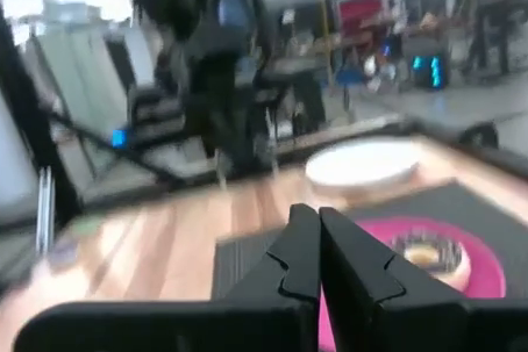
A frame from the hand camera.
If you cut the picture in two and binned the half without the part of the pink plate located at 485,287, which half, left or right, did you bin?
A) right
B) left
B
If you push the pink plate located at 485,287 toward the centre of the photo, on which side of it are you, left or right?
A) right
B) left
A
